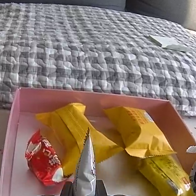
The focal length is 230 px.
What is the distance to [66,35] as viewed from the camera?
19.64 inches

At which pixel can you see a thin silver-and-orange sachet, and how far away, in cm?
(85,186), 11.6 cm

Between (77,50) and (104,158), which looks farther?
(77,50)

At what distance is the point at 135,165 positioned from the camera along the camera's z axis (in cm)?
30.8

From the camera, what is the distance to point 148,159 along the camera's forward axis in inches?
11.38

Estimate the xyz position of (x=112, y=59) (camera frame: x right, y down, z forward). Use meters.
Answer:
(0.028, -0.072, 0.429)

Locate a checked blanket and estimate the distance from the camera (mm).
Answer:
(70,52), 425 mm

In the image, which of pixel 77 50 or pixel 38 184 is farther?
pixel 77 50

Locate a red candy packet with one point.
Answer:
(43, 163)

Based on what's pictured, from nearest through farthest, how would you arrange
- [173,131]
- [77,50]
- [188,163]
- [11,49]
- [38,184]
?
[38,184] < [188,163] < [173,131] < [11,49] < [77,50]

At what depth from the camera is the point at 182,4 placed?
852 millimetres

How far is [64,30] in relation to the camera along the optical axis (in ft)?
1.746

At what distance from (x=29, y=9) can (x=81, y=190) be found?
67.4 centimetres

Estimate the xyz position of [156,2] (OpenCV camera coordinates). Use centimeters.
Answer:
(22.9, -38.2, 84.8)

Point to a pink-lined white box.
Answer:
(13, 133)

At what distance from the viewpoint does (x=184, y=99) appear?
42.9 cm

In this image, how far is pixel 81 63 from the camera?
1.347 ft

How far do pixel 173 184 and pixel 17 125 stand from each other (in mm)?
222

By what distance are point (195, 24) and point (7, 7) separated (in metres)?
0.725

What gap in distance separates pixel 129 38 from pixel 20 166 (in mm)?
387

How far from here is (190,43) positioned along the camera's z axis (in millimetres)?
658
